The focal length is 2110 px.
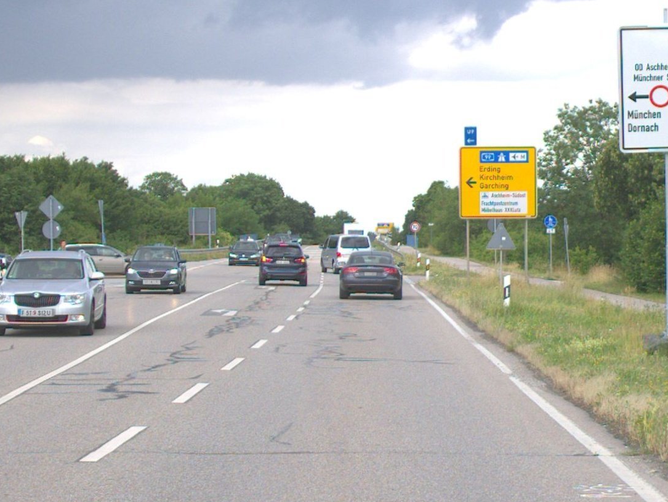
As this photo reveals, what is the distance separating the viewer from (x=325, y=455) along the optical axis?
15421mm

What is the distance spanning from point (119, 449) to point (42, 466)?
1.21 m

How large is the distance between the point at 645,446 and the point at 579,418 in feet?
10.1

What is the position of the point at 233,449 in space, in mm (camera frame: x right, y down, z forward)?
(-761, 1493, 15987)

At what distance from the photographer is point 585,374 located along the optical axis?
78.5ft

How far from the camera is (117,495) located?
12838mm

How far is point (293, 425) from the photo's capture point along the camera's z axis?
18.1m

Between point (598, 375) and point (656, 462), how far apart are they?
26.6 ft

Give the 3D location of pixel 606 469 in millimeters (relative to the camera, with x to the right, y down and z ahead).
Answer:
(1885, 1497, 14509)

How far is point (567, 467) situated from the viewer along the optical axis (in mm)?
14627

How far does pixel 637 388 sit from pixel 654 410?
341 cm

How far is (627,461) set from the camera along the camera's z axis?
15.0m

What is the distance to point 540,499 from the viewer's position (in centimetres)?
1273

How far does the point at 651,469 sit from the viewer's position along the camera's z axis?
47.6 feet

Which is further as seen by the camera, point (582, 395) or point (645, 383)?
point (582, 395)

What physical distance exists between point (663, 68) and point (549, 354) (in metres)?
4.48

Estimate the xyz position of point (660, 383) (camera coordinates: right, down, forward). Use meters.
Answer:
(3.26, 1.31, 20.97)

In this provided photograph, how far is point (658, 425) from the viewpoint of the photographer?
53.3 ft

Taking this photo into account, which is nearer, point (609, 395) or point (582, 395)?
point (609, 395)

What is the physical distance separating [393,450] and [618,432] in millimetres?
2732
